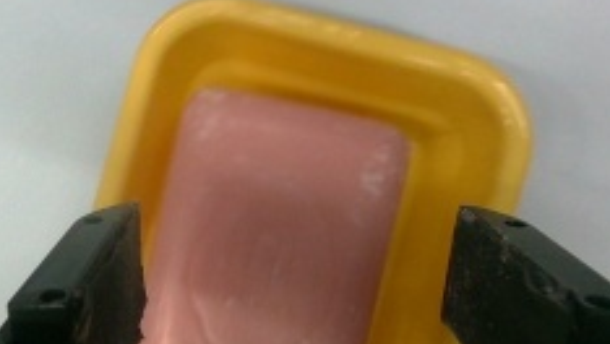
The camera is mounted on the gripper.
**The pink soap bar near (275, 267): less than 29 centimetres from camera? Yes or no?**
yes

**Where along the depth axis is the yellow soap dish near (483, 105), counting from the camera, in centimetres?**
The depth is 13.4 centimetres.

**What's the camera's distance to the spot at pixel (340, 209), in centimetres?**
Looks like 12.4 centimetres.

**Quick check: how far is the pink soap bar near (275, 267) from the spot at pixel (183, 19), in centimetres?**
Roughly 6.1 centimetres.

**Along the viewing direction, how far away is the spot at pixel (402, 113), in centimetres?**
It's 14.9 centimetres away.

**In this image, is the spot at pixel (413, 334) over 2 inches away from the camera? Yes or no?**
yes

